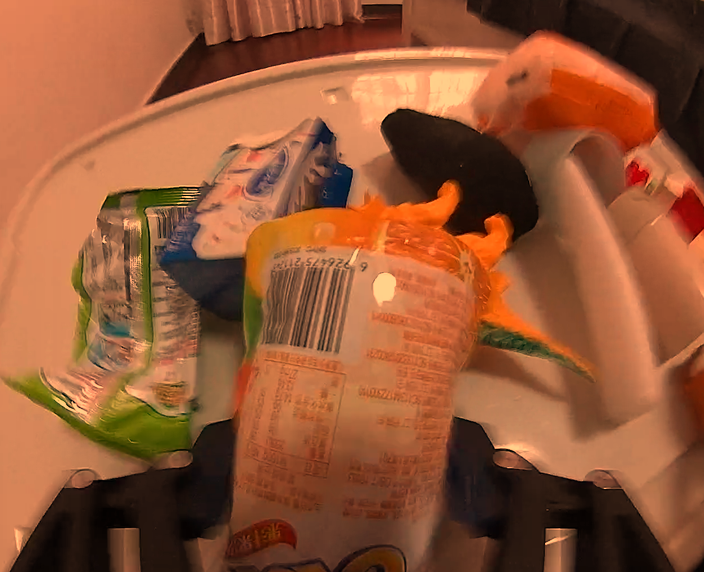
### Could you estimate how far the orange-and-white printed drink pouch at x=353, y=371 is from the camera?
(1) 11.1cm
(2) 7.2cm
2

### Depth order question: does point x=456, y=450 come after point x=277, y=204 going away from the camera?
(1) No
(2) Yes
1

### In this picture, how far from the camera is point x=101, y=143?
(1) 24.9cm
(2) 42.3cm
1

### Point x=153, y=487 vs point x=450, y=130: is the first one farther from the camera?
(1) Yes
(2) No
2

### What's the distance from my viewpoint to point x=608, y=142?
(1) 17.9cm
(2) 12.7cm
2

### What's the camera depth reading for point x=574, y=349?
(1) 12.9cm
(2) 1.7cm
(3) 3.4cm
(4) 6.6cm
1

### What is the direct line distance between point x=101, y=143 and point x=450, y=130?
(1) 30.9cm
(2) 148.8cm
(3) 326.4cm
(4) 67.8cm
1

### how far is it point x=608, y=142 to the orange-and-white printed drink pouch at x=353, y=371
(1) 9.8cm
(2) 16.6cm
2

